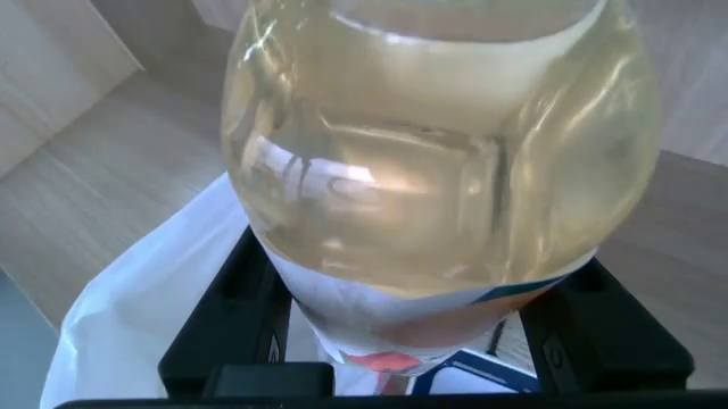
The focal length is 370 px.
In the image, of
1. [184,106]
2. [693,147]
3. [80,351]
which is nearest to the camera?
[80,351]

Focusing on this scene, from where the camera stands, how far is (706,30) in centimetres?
25.9

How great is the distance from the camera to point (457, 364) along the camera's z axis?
0.236m

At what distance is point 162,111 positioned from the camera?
537 mm

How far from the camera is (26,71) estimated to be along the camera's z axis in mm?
500

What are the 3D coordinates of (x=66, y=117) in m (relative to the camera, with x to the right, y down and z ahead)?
(-0.449, -0.130, 0.555)

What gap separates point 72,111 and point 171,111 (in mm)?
168

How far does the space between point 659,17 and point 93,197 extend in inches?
23.49

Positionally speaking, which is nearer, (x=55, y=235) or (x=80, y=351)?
(x=80, y=351)

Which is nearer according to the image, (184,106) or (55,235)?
(55,235)

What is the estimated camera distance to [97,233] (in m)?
0.420

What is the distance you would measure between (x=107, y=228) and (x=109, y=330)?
0.208 meters

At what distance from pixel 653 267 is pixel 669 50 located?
17.0 centimetres

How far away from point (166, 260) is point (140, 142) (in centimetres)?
30.0

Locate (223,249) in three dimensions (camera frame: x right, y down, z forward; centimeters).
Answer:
(-12.1, 4.0, 32.2)

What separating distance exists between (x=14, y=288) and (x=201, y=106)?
0.304 metres

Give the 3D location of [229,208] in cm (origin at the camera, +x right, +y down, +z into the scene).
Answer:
(-11.1, 0.4, 30.7)

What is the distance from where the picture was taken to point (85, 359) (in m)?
0.245

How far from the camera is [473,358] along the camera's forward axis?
23.9 centimetres

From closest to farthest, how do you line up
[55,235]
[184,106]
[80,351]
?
[80,351]
[55,235]
[184,106]

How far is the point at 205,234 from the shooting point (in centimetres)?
30.0

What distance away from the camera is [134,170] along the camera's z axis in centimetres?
47.1
